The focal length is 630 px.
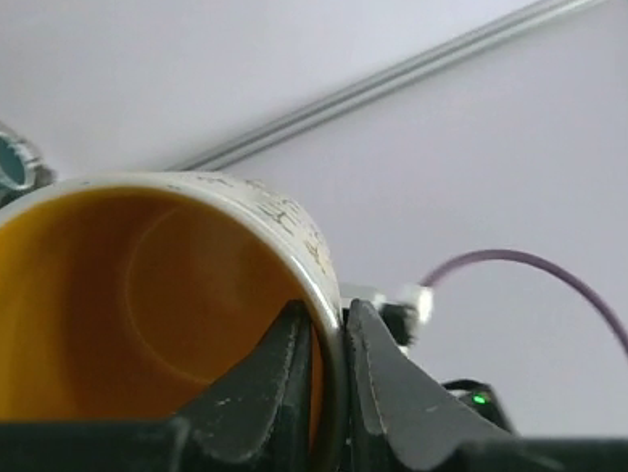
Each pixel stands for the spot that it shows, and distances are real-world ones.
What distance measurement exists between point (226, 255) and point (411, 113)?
2.847 ft

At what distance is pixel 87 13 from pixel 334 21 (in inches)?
12.91

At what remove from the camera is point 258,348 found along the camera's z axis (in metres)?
0.109

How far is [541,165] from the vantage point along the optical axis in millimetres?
927

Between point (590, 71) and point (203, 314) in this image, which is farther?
point (590, 71)

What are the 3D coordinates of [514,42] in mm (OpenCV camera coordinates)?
(317, -305, 983)

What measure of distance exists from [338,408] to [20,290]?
0.077 meters

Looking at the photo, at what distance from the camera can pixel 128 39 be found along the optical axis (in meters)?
0.772

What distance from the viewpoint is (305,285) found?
12.1cm

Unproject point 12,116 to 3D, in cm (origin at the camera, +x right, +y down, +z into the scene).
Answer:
(-39.6, -15.6, 82.5)

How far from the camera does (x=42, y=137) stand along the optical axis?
2.920 feet

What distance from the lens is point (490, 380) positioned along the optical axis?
34.43 inches

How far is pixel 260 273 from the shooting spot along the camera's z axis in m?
0.182

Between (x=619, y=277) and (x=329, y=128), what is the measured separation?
1.631 ft

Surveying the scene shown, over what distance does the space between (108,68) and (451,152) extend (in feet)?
1.678

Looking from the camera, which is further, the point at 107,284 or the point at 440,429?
the point at 107,284

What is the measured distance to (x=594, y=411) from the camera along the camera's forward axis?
0.828 metres

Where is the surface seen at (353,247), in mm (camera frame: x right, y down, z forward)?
(62, 18, 983)

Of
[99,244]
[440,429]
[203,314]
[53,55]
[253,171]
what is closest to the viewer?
[440,429]

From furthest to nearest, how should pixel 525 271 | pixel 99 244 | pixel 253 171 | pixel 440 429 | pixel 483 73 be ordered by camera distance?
pixel 253 171, pixel 483 73, pixel 525 271, pixel 99 244, pixel 440 429

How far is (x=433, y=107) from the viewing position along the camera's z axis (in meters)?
0.997

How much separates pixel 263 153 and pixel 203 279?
2.945 feet

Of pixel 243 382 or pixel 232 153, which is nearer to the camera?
pixel 243 382
